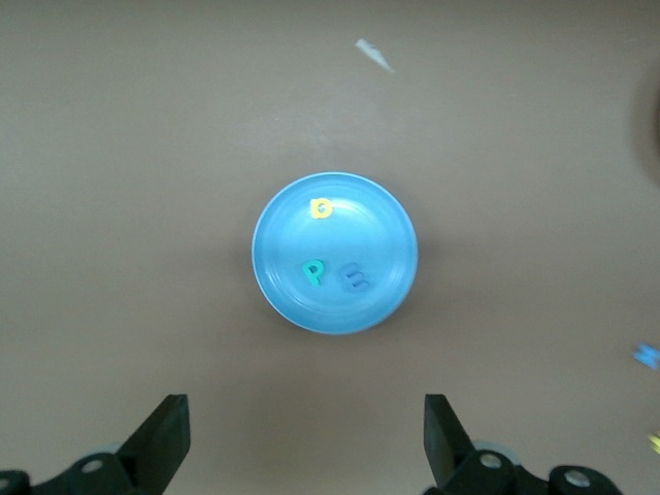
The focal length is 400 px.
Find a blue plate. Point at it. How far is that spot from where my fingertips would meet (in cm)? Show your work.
Where the fingertips would meet: pixel (308, 403), depth ≈ 16.4 cm
Blue plate: pixel (335, 241), depth ≈ 49.2 cm
Forward = object depth - fingertip depth = 49.2 - 16.4 = 32.8 cm
Right of the fingertips ≈ 1.3 cm
Down from the fingertips ≈ -7.5 cm
Total distance = sqrt(forward^2 + right^2 + down^2) = sqrt(32.8^2 + 1.3^2 + (-7.5)^2) = 33.7 cm
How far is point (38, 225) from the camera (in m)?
0.499
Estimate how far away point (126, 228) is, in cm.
49.9
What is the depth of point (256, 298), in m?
0.512
